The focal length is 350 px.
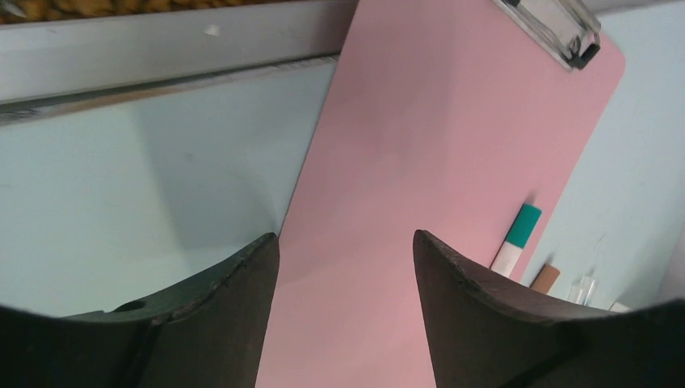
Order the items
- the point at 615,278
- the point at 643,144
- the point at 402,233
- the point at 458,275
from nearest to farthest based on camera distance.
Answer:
the point at 458,275
the point at 402,233
the point at 643,144
the point at 615,278

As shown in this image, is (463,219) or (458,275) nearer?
(458,275)

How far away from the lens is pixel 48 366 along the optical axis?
43 mm

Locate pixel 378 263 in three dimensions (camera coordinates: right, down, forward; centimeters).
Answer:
(1.9, 3.7, 19.0)

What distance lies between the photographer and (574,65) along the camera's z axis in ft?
0.699

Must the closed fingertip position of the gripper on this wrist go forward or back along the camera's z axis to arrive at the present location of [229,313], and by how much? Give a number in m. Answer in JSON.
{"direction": "back", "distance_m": 0.054}

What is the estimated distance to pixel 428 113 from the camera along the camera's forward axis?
17.1 centimetres

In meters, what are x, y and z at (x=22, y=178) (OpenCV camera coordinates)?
(-0.095, -0.005, 0.102)

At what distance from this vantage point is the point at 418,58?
0.157 m

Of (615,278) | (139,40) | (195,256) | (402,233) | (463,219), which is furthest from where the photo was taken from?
(615,278)

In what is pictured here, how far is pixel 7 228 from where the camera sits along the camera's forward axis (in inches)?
4.08

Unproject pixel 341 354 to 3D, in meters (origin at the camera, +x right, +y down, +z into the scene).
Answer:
(-0.002, 0.092, 0.200)

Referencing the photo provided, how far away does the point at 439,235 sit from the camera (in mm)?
208

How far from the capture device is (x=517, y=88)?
0.199 meters

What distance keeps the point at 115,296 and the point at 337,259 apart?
93 mm

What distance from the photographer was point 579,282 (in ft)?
1.150

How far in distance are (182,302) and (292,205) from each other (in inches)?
3.10

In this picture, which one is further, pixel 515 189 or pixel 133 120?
pixel 515 189

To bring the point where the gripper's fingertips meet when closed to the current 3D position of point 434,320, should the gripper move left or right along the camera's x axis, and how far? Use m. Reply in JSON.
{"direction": "right", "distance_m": 0.031}

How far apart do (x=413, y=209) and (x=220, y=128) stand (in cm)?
11.0

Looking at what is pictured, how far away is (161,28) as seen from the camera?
0.380 ft

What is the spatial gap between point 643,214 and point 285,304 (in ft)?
1.374

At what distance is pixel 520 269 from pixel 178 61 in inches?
10.80

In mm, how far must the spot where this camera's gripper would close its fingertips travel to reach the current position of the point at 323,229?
16

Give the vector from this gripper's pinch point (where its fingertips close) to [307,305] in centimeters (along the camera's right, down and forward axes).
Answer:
(-1.7, 3.8, 2.5)

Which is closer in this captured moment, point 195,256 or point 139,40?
point 139,40

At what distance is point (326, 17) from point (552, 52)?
0.141 metres
